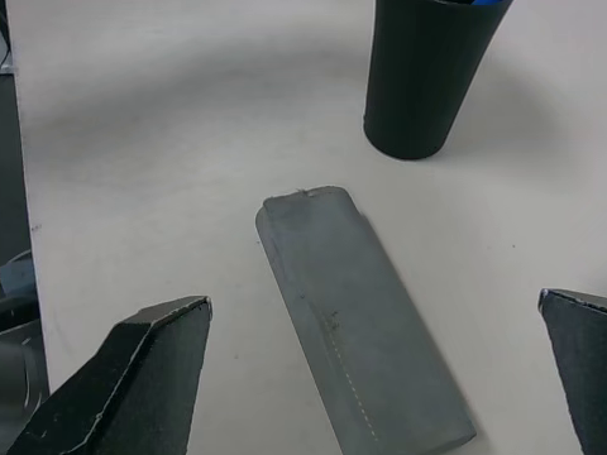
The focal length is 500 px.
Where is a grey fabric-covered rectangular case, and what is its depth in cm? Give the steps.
Pixel: (358, 327)
Opposite edges: (302, 347), (412, 304)
Size in the image = sqrt((412 - 302)**2 + (347 - 304)**2) = 118 px
True size ~ 5.8 cm
Depth = focal length * true size / size in the image = 500 * 5.8 / 118 = 24.6 cm
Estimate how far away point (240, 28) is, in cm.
41.3
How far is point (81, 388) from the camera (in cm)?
6.6
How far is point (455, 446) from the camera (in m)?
0.225
